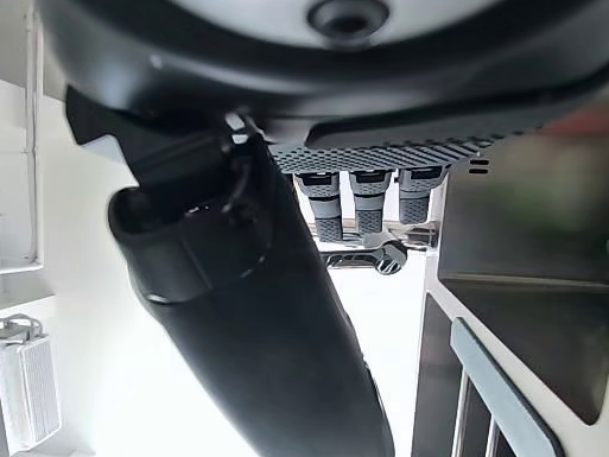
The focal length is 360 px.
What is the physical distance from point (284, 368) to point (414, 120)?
1.97 inches

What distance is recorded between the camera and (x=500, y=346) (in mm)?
222

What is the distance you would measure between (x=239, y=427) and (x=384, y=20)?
78 millimetres

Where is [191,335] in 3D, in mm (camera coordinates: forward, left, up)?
(65, 21, -20)

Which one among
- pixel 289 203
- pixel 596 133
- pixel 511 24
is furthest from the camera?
pixel 596 133

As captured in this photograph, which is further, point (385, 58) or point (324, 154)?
point (324, 154)

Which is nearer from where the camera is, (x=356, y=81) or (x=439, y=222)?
(x=356, y=81)

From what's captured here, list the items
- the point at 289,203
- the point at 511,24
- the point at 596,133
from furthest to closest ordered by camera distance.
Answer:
the point at 596,133
the point at 289,203
the point at 511,24

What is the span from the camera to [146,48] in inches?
1.81

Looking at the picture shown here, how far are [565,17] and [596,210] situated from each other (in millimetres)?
421

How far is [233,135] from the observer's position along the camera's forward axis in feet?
0.199

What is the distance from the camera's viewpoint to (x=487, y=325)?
252 mm

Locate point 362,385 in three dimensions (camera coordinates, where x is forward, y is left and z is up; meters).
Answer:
(0.076, -0.013, -0.035)

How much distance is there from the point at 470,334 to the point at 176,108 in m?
0.280

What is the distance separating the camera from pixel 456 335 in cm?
30.4

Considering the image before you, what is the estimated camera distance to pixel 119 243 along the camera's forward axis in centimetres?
6.1

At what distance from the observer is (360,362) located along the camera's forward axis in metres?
0.075

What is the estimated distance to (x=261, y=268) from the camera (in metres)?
0.062

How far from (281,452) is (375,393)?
25mm

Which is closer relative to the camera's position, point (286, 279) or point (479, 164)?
point (286, 279)

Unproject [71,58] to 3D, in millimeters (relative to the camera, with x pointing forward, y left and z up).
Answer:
(50, 30, 22)

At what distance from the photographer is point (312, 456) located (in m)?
0.077

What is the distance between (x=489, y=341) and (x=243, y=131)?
24.5 centimetres
